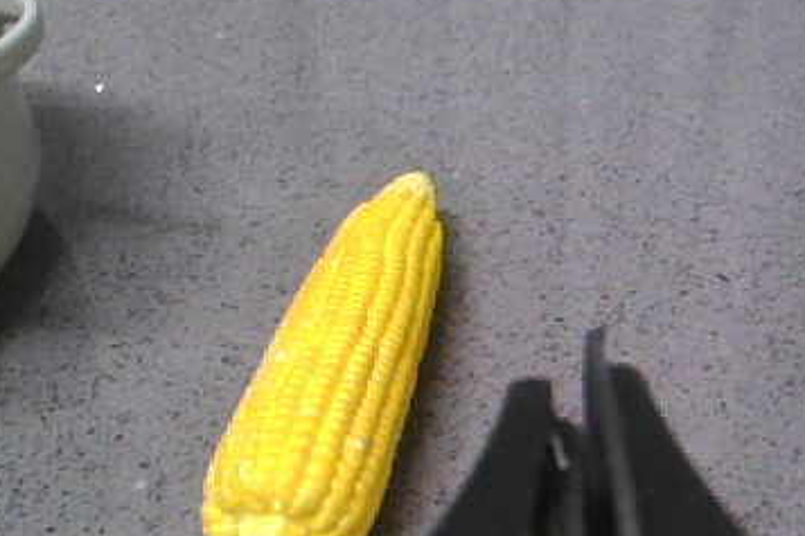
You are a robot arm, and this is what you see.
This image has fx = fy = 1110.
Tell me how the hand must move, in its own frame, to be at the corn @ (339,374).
left: 7.1 centimetres / down: 11.2 centimetres / forward: 19.8 centimetres
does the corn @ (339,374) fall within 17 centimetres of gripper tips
nope
